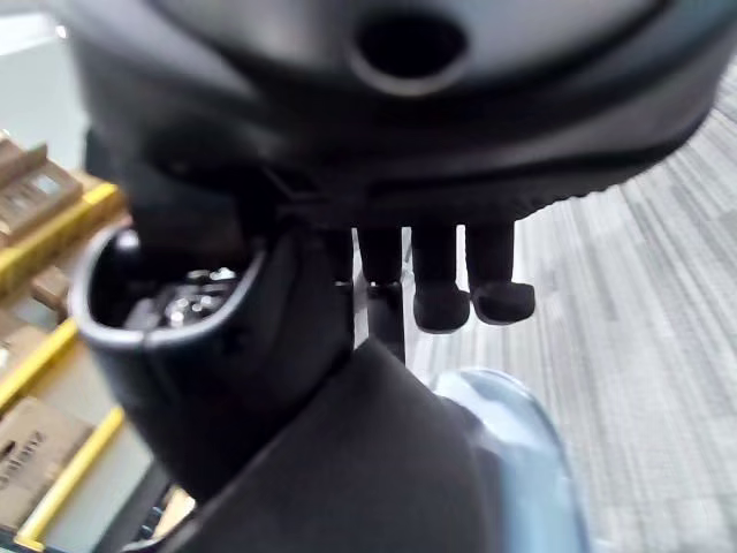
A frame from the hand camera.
**Question:** Measure the straight-line distance from point (232,463) to point (331,272). Give it in m.
**Answer:** Approx. 0.040 metres.

**Question:** Measure the straight-line distance from point (412,502) to point (699,152). Give it in m.
**Answer:** Approx. 0.934 metres.

**Question:** Measure the straight-line distance from point (408,416) to point (658,469). Give it in m.
**Answer:** Approx. 0.606 metres.

**Question:** How far from the camera would you say point (412,502) is (m)?
**Answer:** Approx. 0.086 metres.

**Question:** Give the depth of point (408,416) relative to the camera. Give it in m.
**Answer:** Approx. 0.091 metres.

**Question:** Which is farther out, point (232,463) or point (699,152)?
**Answer:** Point (699,152).

